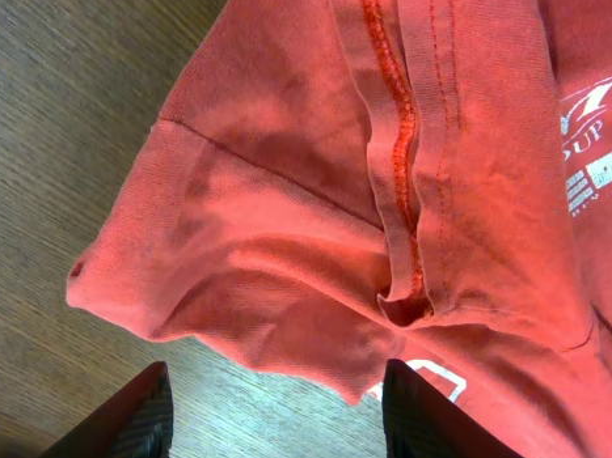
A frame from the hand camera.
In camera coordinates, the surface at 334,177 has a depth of 6.2 in.
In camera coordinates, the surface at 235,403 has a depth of 7.9 in.
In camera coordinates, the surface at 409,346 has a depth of 7.7 in.
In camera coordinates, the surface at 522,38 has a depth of 5.3 in.
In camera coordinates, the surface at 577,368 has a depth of 8.6 in.
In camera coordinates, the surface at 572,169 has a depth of 7.0 in.
